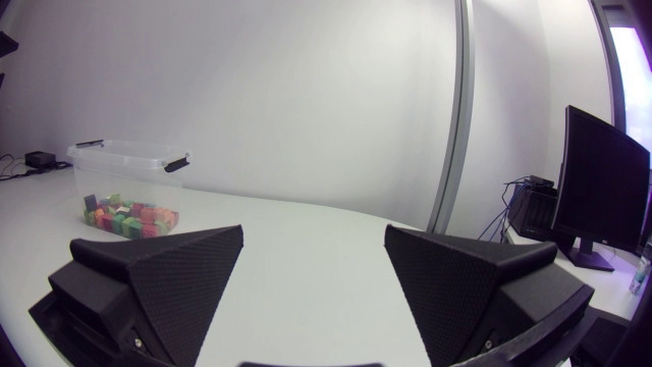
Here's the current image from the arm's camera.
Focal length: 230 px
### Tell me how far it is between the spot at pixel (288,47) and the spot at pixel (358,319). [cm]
79.2cm

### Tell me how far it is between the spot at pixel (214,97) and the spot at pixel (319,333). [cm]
74.3cm

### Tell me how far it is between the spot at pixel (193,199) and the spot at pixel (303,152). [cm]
40.1cm

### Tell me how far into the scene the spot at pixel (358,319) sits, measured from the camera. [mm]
291mm

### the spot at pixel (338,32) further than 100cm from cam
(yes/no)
no

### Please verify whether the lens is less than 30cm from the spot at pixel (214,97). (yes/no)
no

